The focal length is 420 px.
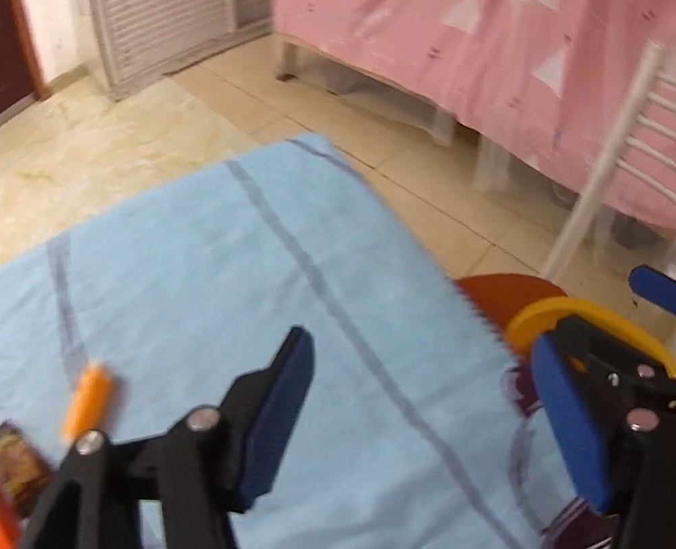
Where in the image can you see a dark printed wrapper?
[17, 468]

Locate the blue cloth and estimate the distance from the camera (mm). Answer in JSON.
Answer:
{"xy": [200, 285], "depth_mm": 261}

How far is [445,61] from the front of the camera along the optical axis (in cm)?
118.5

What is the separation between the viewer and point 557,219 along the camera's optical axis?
4.271 ft

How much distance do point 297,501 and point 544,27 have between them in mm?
1240

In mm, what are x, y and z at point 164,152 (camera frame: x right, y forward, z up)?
(-719, 1537, 466)

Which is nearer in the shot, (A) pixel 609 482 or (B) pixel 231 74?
(A) pixel 609 482

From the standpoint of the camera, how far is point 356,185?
1.020ft

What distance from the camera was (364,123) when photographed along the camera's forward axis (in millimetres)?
1615

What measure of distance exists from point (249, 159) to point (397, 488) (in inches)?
10.40

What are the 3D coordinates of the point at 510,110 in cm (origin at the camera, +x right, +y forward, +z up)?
(50.4, 110.5, 49.4)

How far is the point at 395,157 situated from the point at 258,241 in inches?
51.18

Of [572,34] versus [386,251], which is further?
[572,34]

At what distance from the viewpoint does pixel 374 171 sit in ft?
4.739

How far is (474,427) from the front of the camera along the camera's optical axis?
0.201 meters

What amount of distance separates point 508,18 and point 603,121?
16.49 inches

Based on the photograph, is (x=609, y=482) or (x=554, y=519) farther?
(x=554, y=519)

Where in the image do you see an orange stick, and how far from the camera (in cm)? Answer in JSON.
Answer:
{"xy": [88, 398], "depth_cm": 20.1}

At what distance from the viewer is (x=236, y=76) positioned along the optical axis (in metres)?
1.873

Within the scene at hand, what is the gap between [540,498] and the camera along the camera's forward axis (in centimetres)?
17.6
